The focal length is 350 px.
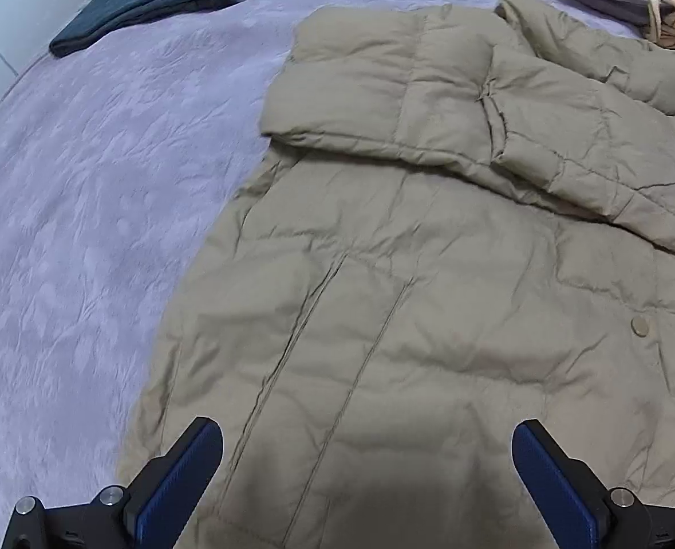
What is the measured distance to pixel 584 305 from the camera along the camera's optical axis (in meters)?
0.164

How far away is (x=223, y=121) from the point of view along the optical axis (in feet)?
0.823

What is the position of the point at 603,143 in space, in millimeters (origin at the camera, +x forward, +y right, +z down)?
(189, 187, -103)

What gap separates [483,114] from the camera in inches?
8.01

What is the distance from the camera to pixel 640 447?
12.8cm

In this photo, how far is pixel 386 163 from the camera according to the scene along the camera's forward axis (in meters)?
0.200

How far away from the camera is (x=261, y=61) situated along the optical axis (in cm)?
27.7

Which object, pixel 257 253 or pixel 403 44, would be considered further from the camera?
pixel 403 44

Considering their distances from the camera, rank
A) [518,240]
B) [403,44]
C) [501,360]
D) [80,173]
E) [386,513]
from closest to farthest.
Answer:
1. [386,513]
2. [501,360]
3. [518,240]
4. [403,44]
5. [80,173]

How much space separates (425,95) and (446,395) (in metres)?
0.183

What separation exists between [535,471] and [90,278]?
0.300m

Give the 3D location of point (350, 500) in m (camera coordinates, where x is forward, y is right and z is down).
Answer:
(0.137, 0.004, 0.102)

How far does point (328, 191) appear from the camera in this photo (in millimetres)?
197

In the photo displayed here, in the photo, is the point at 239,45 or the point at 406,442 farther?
the point at 239,45

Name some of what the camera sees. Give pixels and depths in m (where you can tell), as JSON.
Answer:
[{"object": "lilac bedspread", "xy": [64, 227]}, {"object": "beige quilted puffer jacket", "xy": [476, 295], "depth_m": 0.168}]

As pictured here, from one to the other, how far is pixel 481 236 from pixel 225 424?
166mm

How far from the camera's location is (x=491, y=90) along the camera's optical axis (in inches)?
8.37

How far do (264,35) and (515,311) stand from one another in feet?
1.099
